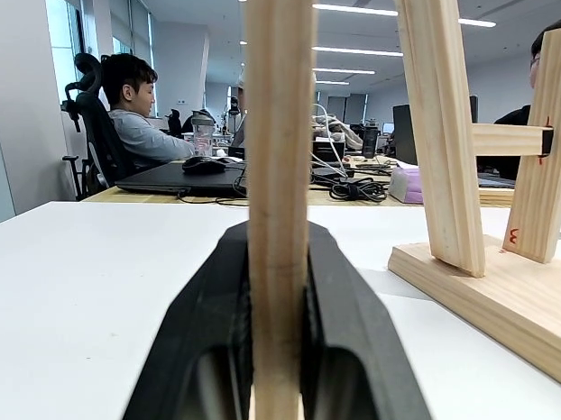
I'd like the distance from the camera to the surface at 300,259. Close to 6.0 centimetres.
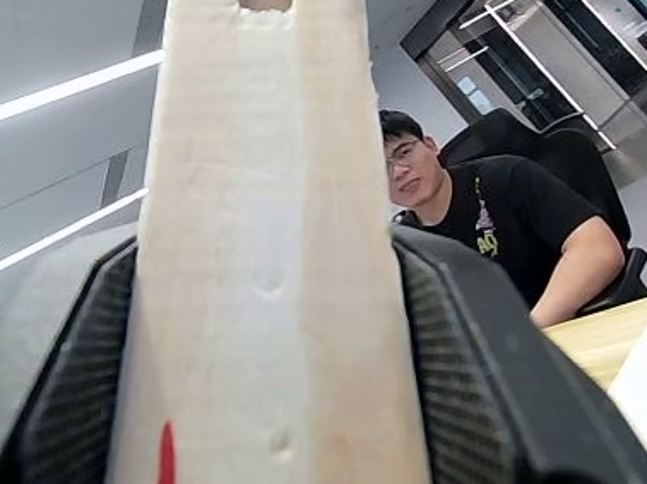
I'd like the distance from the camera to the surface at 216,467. Close to 6.3 centimetres.
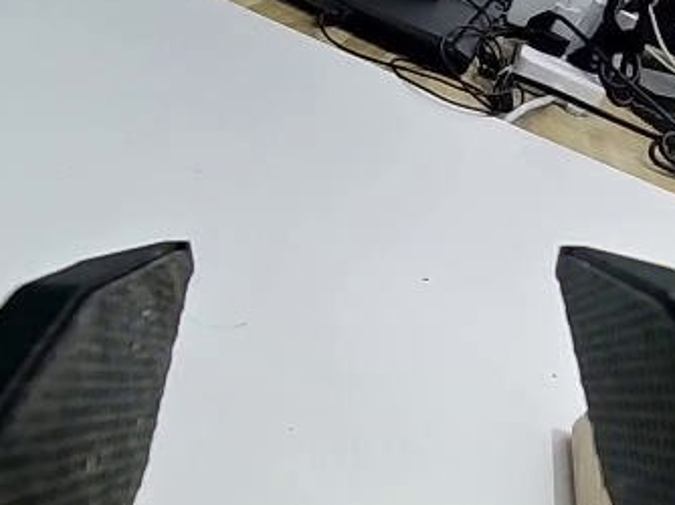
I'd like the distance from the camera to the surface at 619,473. Close to 7.7 centimetres.
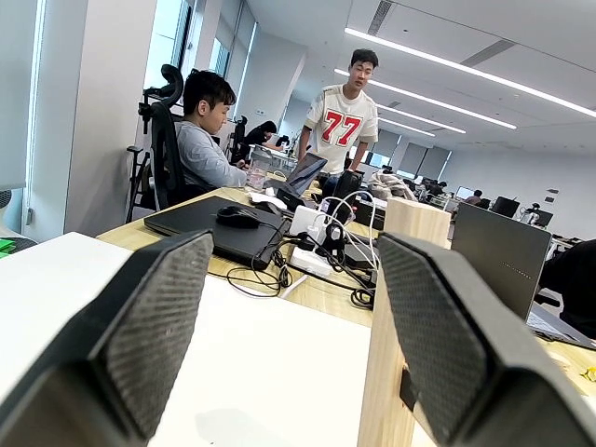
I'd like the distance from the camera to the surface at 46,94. Close to 113.4 centimetres.
